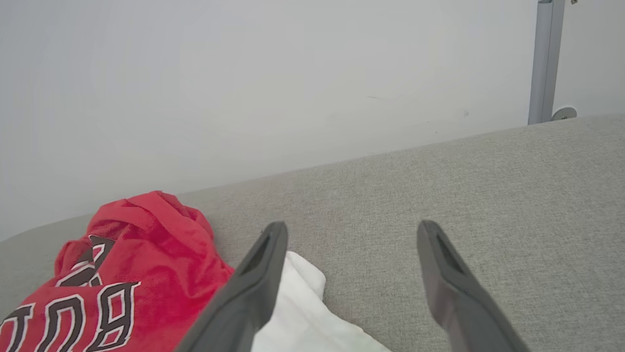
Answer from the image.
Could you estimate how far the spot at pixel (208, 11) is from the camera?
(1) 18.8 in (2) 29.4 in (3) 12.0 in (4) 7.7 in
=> 1
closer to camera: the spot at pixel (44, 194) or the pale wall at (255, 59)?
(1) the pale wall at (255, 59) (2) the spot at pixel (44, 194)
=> 1
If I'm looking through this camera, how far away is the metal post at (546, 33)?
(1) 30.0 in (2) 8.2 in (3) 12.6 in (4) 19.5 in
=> 4
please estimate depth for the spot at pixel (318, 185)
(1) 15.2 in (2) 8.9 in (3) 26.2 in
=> 1
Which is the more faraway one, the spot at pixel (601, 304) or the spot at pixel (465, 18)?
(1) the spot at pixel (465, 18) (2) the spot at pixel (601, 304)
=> 1
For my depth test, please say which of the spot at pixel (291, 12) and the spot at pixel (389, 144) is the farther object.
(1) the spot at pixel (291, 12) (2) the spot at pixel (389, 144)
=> 2
